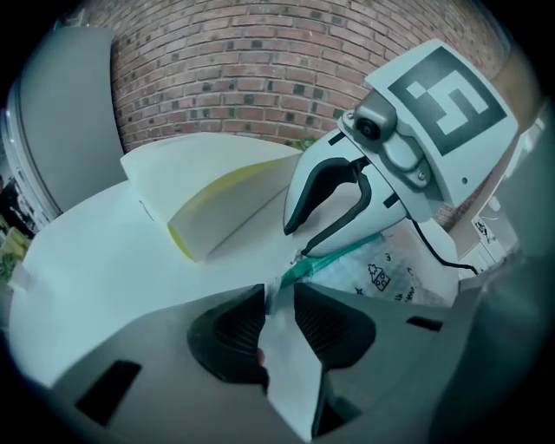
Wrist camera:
<question>Say the depth of pixel <205, 118>.
[A] 0.461 m
[B] 0.243 m</question>
<answer>A</answer>
<question>How far does the camera sit from the teal zip near <338, 255>?
[A] 0.127 m
[B] 0.032 m
[C] 0.064 m
[D] 0.016 m</question>
<answer>A</answer>
<question>Quick one: pixel <238, 257> nearer the lens than pixel <368, 178>?
[A] No
[B] Yes</question>
<answer>A</answer>
<question>Which is closer to the camera if you compare pixel <220, 198> and pixel <368, 203>?
[A] pixel <368, 203>
[B] pixel <220, 198></question>
<answer>A</answer>
<question>Tell me the distance between the camera and pixel <214, 129>.
[A] 0.153 m
[B] 0.908 m
[C] 0.277 m
[D] 0.501 m</question>
<answer>D</answer>
<question>Tell me how far it is between the teal zip near <338, 255> and pixel <291, 196>.
[A] 0.158 m
[B] 0.078 m</question>
<answer>B</answer>
<question>What's the distance from my viewpoint to pixel <291, 196>?
[A] 0.127 m
[B] 0.530 m
[C] 0.260 m</question>
<answer>A</answer>
